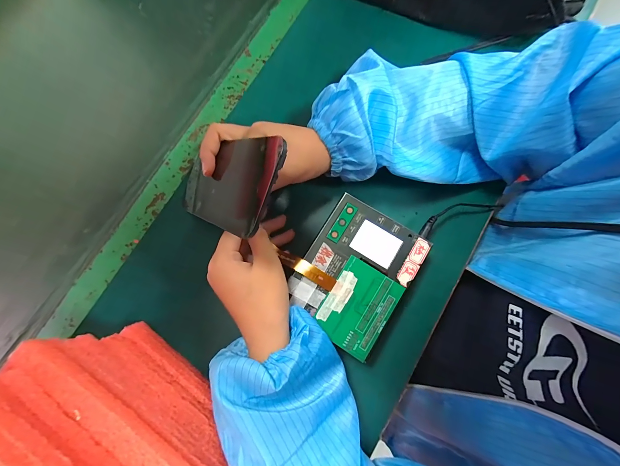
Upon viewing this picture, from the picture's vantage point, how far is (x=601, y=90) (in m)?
0.181

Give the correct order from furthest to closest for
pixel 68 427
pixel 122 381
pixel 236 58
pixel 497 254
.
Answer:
pixel 236 58
pixel 497 254
pixel 122 381
pixel 68 427

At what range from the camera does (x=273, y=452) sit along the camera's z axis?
0.171 metres

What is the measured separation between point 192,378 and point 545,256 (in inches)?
12.65

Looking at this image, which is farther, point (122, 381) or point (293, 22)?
point (293, 22)

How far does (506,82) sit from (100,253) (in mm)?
430

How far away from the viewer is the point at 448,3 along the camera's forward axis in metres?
0.304

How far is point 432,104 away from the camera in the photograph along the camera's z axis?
9.54 inches

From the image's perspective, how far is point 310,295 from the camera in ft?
0.797

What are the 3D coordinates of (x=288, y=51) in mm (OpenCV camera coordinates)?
(-27, -229, 337)

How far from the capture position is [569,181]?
0.212m

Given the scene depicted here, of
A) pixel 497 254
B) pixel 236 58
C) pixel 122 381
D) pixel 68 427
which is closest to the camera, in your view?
pixel 68 427

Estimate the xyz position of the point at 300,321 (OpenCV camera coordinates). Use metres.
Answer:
(-0.007, 0.070, 0.209)

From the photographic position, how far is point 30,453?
127 mm

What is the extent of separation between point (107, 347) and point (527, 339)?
33.6 centimetres

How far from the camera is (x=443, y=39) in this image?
0.323 meters

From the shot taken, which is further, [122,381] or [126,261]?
[126,261]

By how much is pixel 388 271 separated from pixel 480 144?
0.148m

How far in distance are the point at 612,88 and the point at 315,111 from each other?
8.35 inches

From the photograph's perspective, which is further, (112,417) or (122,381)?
(122,381)

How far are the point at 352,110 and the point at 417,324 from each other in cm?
20.8

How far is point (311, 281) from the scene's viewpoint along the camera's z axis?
24.4 centimetres

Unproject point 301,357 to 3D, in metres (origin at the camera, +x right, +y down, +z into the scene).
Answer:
(-0.006, 0.086, 0.184)
